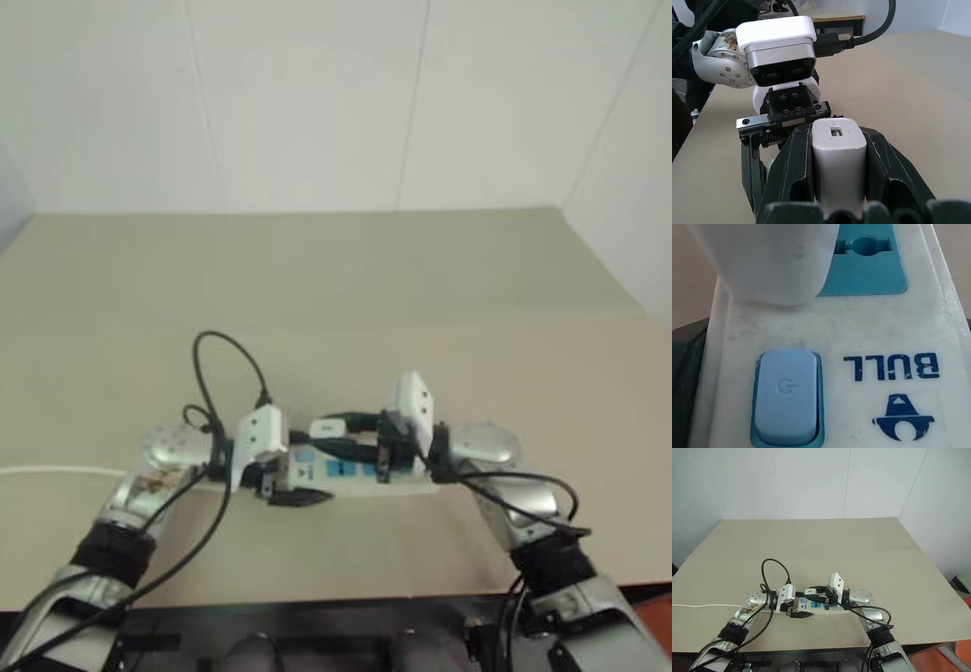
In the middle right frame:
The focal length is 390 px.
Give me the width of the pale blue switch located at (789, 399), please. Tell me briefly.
Something like 1.2 cm.
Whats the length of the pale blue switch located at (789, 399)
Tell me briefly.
Roughly 1.9 cm at its longest.
